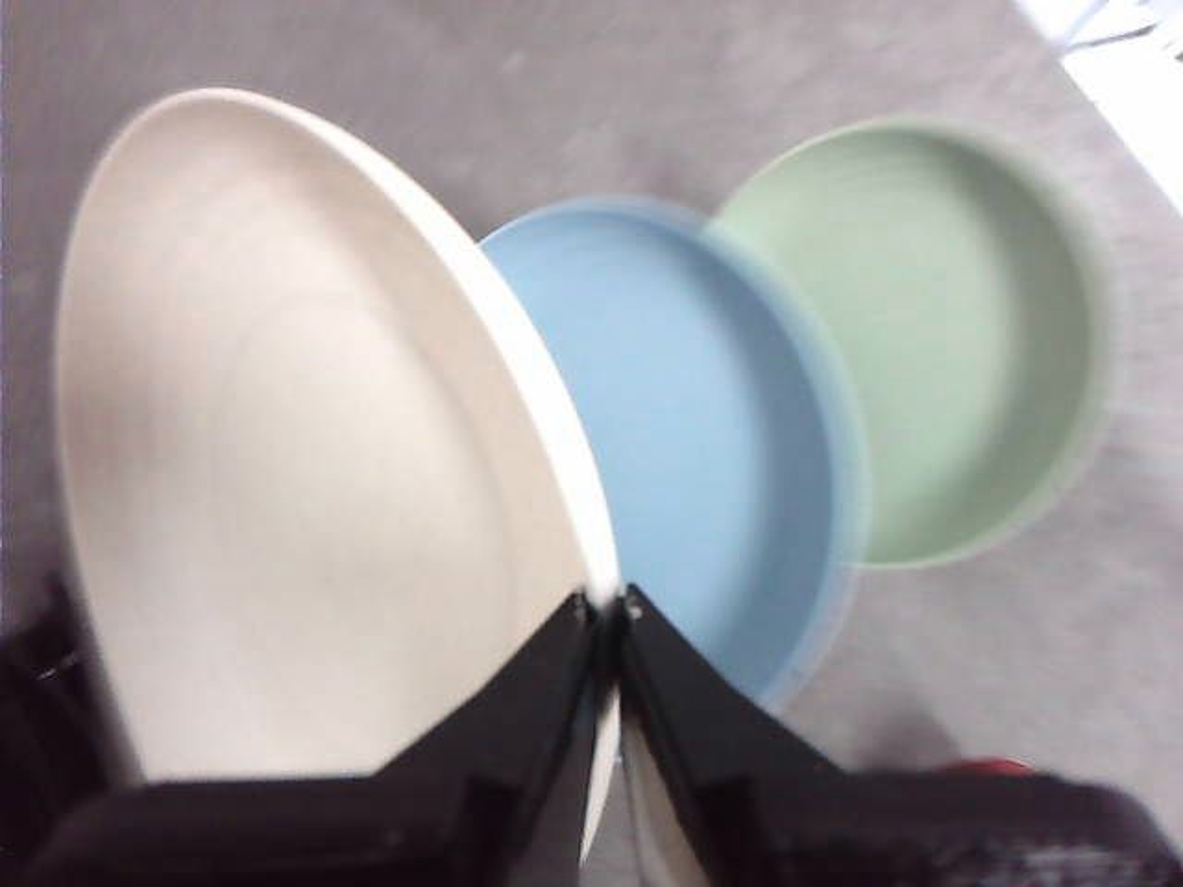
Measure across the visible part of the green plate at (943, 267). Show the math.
True size: about 17.9 cm
Opposite edges: (853, 128), (1029, 517)
Size in pixels = sqrt((1029 - 853)^2 + (517 - 128)^2) = 427 px
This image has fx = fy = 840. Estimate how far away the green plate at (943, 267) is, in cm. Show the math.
Depth = focal length * true size / size in pixels = 840 * 17.9 / 427 = 35.2 cm
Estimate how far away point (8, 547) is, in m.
0.324
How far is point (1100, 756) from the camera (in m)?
0.461
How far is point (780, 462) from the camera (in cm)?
27.7
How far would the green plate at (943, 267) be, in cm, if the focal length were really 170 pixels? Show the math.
Depth = focal length * true size / size in pixels = 170 * 17.9 / 427 = 7.1 cm
